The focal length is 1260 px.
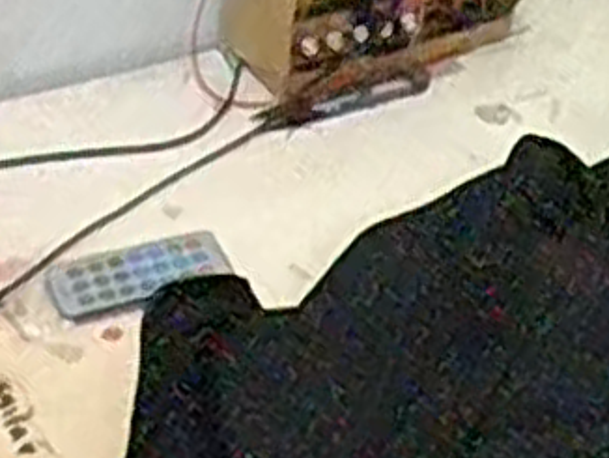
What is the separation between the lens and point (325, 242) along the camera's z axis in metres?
0.653

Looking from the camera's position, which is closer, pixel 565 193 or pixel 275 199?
pixel 565 193

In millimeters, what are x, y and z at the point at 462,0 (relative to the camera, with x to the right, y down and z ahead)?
(101, -146, 794)

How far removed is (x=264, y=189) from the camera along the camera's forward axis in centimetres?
68.3

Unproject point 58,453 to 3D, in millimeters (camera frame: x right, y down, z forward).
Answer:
(-103, 94, 551)

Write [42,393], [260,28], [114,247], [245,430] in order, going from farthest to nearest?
[260,28] > [114,247] > [42,393] > [245,430]

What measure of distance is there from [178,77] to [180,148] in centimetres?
7.8

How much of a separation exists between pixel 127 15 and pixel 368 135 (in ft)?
0.561

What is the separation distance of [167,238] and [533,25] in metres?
0.319

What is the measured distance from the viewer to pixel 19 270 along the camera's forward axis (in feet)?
2.074

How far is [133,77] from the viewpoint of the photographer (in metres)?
0.772

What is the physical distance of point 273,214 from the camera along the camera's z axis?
665mm

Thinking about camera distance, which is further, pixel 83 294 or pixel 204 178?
pixel 204 178

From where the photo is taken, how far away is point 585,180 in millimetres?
621

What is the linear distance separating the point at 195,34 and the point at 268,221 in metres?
0.176

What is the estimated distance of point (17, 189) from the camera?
0.675 m

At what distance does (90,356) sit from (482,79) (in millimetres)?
320

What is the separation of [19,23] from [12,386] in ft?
0.807

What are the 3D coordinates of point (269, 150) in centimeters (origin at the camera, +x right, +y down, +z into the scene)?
(-1.9, -4.4, 70.9)

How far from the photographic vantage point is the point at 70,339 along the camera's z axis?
1.958 feet

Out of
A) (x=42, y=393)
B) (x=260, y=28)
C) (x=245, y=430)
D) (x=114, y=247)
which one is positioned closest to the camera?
(x=245, y=430)

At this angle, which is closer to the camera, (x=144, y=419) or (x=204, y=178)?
(x=144, y=419)

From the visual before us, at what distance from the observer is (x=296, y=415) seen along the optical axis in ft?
1.651
